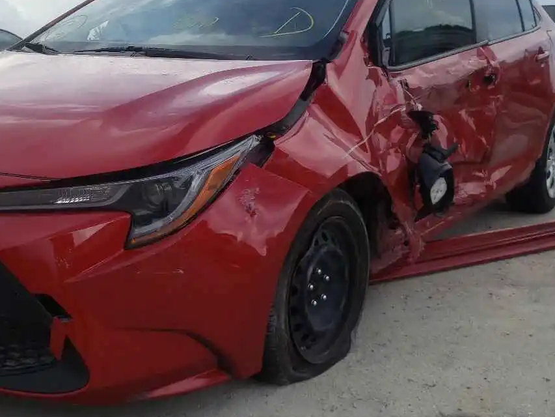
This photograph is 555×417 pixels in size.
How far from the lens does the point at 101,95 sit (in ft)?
8.64

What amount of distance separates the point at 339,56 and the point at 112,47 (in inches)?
37.6

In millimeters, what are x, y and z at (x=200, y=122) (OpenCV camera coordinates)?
(-230, -256, 2457)

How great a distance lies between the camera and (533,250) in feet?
14.9

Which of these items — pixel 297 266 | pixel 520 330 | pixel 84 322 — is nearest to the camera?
pixel 84 322

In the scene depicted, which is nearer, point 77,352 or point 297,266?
point 77,352

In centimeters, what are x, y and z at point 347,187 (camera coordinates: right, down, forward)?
(25, -7, 302)

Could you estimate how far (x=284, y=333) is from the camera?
275 cm

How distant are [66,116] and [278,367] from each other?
1.08 m

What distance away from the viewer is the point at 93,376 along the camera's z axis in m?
2.33

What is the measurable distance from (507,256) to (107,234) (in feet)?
8.94

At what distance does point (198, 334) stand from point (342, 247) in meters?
0.80

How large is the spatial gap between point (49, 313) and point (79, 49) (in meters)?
1.54

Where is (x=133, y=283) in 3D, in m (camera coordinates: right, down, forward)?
(-0.40, 0.21, 2.30)

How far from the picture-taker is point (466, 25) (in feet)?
13.6

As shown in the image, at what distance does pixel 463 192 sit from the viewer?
400 centimetres

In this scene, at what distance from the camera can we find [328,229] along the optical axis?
2.93 meters

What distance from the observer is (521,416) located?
2.81 metres

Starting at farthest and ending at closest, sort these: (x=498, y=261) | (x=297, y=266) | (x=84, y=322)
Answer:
(x=498, y=261)
(x=297, y=266)
(x=84, y=322)

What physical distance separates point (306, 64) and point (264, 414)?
1.21 meters

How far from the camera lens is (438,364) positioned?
318cm

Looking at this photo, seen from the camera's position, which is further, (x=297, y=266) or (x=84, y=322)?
(x=297, y=266)

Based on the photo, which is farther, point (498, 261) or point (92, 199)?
point (498, 261)
